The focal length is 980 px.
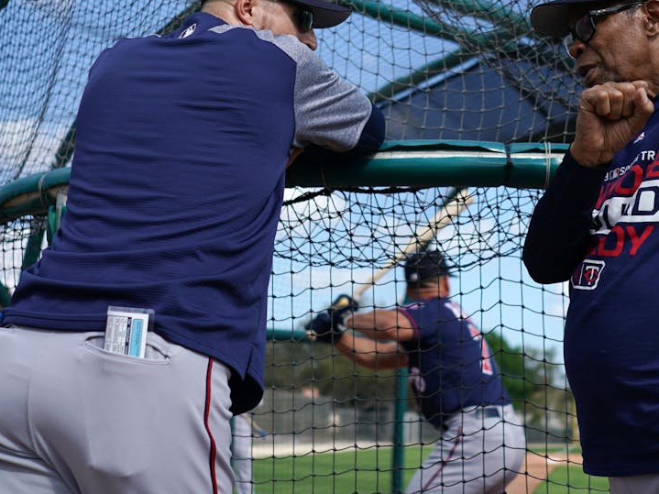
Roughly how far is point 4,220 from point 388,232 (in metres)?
1.32

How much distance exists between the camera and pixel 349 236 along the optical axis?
2946 mm

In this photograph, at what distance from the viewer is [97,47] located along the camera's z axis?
513 centimetres

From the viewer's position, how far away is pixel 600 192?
7.06ft

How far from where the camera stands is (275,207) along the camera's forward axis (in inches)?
81.4

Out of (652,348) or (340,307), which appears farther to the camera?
(340,307)

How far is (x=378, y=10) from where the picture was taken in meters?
4.77

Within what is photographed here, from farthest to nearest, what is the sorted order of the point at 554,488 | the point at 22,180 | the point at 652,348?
the point at 554,488
the point at 22,180
the point at 652,348

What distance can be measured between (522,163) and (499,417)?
2340mm

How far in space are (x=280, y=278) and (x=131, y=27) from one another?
2085mm

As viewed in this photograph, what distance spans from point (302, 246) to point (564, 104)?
4.72 ft

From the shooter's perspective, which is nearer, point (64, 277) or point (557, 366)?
point (64, 277)

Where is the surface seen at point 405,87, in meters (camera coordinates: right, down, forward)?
(0.40, -0.83, 5.09)

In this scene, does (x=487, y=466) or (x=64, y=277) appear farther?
(x=487, y=466)

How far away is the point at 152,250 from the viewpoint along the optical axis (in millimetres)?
1866

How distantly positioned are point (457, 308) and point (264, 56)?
2.89 metres

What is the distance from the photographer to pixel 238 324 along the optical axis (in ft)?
6.21

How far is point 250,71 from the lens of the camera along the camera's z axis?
203 centimetres

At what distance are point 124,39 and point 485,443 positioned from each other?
9.65 ft

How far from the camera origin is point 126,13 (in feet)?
15.8

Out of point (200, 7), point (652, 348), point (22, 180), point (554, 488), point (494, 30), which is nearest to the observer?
point (652, 348)

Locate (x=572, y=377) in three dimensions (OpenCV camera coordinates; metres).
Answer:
(0.50, 0.27, 2.03)

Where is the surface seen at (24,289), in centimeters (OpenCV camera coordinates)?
(-61, 8, 194)
